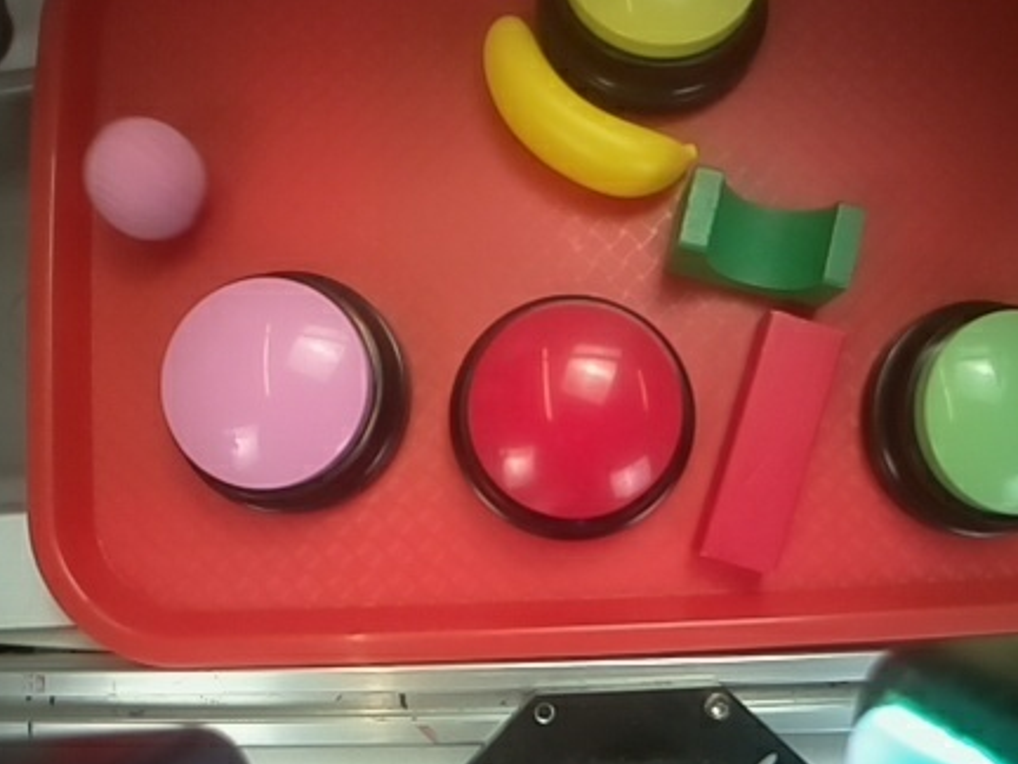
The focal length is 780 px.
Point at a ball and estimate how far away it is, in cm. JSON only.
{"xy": [149, 180], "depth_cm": 26.3}
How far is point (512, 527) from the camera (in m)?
0.293
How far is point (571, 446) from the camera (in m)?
0.267
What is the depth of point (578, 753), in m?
0.273
